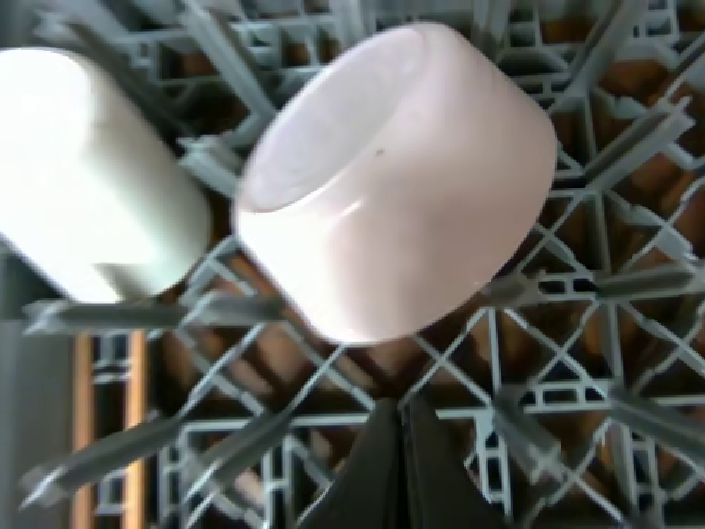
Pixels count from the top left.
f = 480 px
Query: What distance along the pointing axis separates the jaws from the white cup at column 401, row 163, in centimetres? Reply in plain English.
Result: Along the gripper's pointing direction, the white cup at column 401, row 163 lies ahead of the fingertips by 5.5 cm.
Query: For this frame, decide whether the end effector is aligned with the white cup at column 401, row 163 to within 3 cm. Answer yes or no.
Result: no
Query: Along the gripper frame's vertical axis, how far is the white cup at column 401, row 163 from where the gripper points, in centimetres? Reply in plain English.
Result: The up/down move of the end effector in its own frame that lines it up with the white cup at column 401, row 163 is 4.2 cm up.
